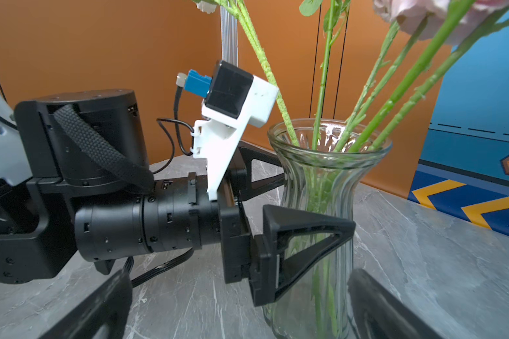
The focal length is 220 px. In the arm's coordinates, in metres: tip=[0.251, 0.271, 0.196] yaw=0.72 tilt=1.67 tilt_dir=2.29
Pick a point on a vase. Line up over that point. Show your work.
Vase: pixel (306, 318)
Where the gripper would land: below the picture
Error right in the picture ≈ 0.067 m
Error up in the picture ≈ 0.077 m
Picture right, in the arm's axes = (cos(yaw), sin(yaw)) = (cos(0.72), sin(0.72)) = (0.752, 0.659)
Picture up, in the arm's axes = (-sin(yaw), cos(yaw)) = (-0.659, 0.752)
Move = error right * picture right + error up * picture up = 0.067 * (0.752, 0.659) + 0.077 * (-0.659, 0.752) = (0.000, 0.102) m
Target = tip + move = (0.251, 0.271) + (0.000, 0.102) = (0.251, 0.373) m
Length of the move = sqrt(0.000^2 + 0.102^2) = 0.102 m
Lined up to begin with (within 0.02 m)? 0.102 >= 0.02, so no
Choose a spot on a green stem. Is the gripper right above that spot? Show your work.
Green stem: pixel (454, 16)
Where the gripper would land: below the picture
Error right in the picture ≈ 0.112 m
Error up in the picture ≈ 0.057 m
Picture right, in the arm's axes = (cos(yaw), sin(yaw)) = (cos(0.72), sin(0.72)) = (0.752, 0.659)
Picture up, in the arm's axes = (-sin(yaw), cos(yaw)) = (-0.659, 0.752)
Move = error right * picture right + error up * picture up = 0.112 * (0.752, 0.659) + 0.057 * (-0.659, 0.752) = (0.047, 0.117) m
Target = tip + move = (0.251, 0.271) + (0.047, 0.117) = (0.298, 0.388) m
Length of the move = sqrt(0.047^2 + 0.117^2) = 0.126 m
Lined up (within 0.02 m)? 0.126 >= 0.02, so no
